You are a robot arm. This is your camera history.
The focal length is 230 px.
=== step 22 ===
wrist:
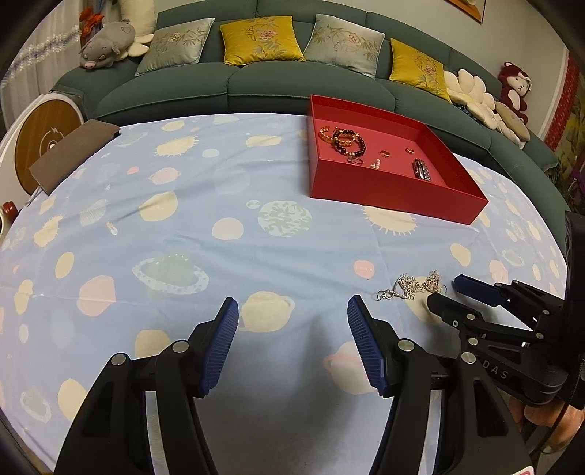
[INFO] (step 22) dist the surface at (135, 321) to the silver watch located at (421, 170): 0.396 m
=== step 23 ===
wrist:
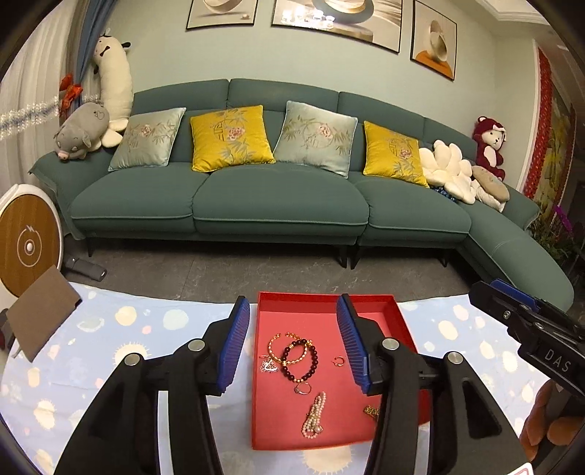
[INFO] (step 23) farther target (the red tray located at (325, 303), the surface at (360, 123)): the surface at (360, 123)
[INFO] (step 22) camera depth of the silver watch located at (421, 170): 0.296 m
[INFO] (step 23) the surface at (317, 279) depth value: 1.036 m
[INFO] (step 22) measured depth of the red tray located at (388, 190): 0.220 m
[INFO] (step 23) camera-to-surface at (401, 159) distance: 1.143 m
